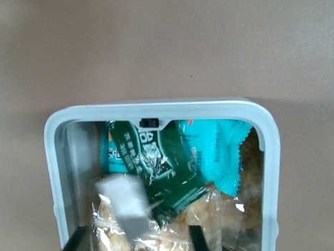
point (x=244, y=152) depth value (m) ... 0.184
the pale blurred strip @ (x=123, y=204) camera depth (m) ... 0.195
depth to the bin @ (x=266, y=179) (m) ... 0.156
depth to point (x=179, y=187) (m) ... 0.187
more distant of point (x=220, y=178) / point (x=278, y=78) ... point (x=278, y=78)
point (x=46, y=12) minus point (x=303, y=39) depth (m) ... 0.050
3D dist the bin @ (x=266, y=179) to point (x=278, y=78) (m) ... 0.134
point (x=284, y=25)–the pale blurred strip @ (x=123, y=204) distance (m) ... 0.206
